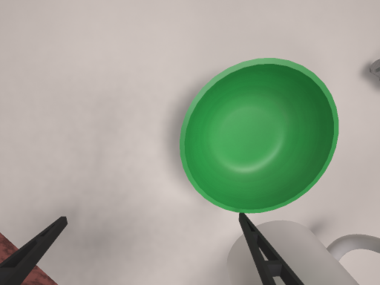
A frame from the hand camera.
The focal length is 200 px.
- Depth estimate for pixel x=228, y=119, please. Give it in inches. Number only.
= 5.5
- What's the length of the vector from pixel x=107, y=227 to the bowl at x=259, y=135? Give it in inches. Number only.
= 5.6
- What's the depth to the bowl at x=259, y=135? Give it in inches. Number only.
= 5.7
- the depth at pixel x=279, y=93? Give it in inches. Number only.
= 5.1
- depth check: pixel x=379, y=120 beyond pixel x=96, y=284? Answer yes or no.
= no
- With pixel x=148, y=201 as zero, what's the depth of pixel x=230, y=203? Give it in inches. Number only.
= -1.0
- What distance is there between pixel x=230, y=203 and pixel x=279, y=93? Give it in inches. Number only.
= 3.2
